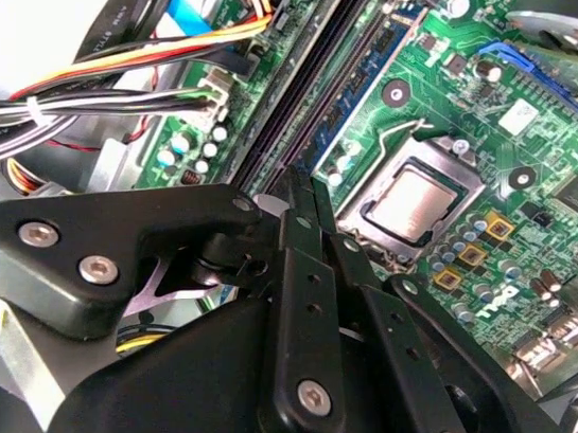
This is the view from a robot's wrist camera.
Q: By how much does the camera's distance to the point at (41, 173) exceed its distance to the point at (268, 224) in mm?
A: Along the optical axis, the point at (41, 173) is offset behind the point at (268, 224) by 88 mm.
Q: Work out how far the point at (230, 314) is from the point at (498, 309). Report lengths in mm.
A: The distance of the point at (230, 314) from the point at (498, 309) is about 209 mm.
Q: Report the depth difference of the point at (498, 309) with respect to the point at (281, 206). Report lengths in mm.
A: The range offset of the point at (498, 309) beyond the point at (281, 206) is 98 mm.
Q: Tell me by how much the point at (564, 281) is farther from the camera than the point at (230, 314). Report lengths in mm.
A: Behind the point at (230, 314), at a greater camera distance, sits the point at (564, 281), by 148 mm.
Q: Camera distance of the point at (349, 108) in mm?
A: The camera is separated from the point at (349, 108) by 184 mm.
